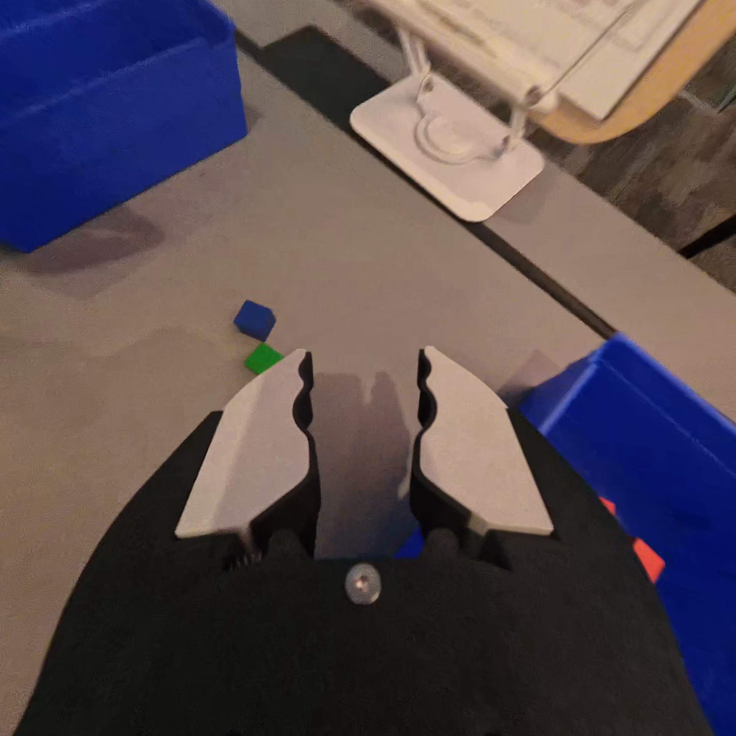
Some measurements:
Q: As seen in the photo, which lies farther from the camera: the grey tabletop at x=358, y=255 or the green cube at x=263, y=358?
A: the grey tabletop
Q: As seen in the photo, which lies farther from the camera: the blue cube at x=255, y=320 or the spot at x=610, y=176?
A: the spot at x=610, y=176
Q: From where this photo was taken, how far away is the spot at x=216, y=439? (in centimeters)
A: about 8.3 cm
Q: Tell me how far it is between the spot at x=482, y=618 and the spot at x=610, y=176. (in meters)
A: about 2.048 m
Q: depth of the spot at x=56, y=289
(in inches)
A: about 11.5 in
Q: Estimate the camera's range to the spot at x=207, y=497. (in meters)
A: about 0.068 m
